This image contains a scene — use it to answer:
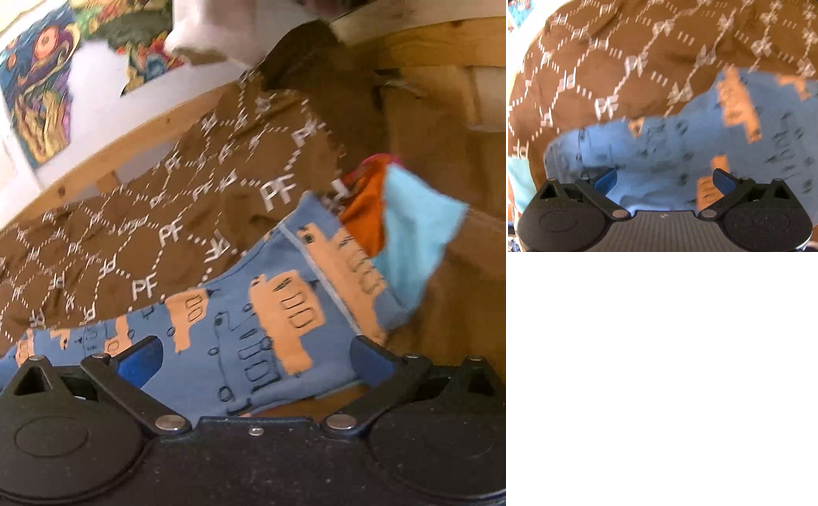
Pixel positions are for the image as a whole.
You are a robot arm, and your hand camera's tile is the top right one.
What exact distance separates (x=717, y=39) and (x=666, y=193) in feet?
0.642

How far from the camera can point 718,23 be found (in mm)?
161

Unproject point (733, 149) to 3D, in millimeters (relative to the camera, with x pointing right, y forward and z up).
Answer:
(71, 138, -23)

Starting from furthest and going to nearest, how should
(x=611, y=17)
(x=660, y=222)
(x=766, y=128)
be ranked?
(x=611, y=17) → (x=766, y=128) → (x=660, y=222)

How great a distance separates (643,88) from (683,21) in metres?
0.108

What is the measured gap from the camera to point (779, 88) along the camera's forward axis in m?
0.130

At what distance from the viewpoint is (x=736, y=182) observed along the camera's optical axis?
8.6 cm

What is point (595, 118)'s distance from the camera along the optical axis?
0.167 meters

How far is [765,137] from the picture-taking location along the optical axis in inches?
5.11

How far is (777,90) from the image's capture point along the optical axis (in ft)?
0.429

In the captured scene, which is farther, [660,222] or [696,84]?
[696,84]

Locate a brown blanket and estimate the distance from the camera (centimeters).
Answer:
(622, 59), 16.8 centimeters

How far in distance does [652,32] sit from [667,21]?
29 millimetres

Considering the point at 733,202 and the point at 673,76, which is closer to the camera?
the point at 733,202

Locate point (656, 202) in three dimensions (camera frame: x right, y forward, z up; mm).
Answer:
(-7, 145, -82)

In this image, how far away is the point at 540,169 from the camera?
140mm

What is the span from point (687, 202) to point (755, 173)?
7.5 centimetres

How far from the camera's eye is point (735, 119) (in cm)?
14.3
